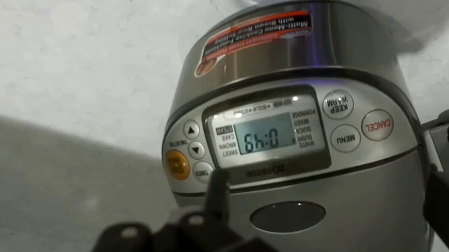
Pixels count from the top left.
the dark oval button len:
57 millimetres
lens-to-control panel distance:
267 millimetres
